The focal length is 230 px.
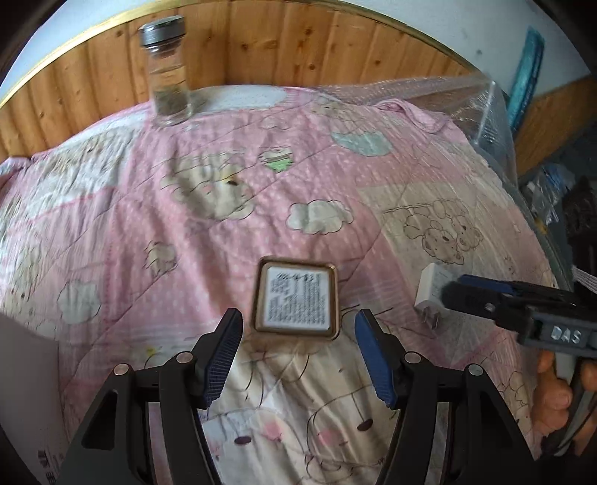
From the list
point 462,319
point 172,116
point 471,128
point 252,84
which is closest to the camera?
point 462,319

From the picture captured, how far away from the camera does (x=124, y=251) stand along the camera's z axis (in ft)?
0.547

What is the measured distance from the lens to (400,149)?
32.8 centimetres

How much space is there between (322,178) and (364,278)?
0.127 metres

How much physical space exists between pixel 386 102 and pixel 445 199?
300mm

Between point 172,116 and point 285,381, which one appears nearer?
point 285,381

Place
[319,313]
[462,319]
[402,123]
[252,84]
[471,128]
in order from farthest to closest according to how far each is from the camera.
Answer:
1. [471,128]
2. [402,123]
3. [252,84]
4. [462,319]
5. [319,313]

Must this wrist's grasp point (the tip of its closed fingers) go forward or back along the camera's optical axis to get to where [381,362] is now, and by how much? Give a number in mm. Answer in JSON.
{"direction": "back", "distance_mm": 55}

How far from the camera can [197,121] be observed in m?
0.300

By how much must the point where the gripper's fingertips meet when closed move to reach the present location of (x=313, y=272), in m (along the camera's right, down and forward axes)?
(0.009, -0.023, 0.000)

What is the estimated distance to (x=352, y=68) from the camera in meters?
0.357

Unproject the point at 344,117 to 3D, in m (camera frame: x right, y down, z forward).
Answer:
(0.084, -0.246, 0.360)

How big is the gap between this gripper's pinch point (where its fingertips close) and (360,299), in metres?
0.069

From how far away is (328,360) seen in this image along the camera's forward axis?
0.149 metres

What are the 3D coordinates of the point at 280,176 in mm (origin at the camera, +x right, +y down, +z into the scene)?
(-20, -84, 244)

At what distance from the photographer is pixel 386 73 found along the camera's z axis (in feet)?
1.215

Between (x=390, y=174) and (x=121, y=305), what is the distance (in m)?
0.338

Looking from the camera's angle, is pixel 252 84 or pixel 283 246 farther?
pixel 252 84

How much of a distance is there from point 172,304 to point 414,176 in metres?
0.334

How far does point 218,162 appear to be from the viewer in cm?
24.5

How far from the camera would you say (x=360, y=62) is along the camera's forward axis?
1.130ft

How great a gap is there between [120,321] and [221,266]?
99mm

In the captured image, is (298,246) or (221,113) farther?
(221,113)

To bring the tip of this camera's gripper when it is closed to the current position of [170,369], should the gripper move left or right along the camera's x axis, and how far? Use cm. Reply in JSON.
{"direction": "left", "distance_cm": 4.4}

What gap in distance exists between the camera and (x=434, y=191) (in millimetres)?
279

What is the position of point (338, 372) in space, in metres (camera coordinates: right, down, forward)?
(0.028, 0.085, 0.145)

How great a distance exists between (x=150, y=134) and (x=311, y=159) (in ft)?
0.857
